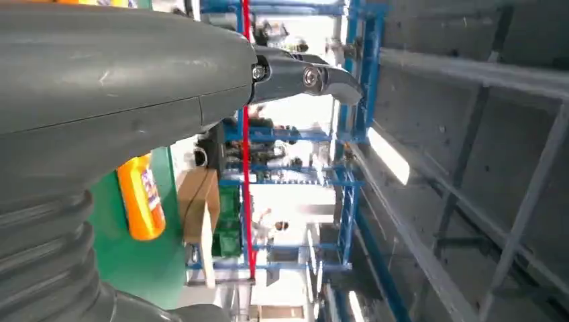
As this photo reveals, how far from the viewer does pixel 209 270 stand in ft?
2.84
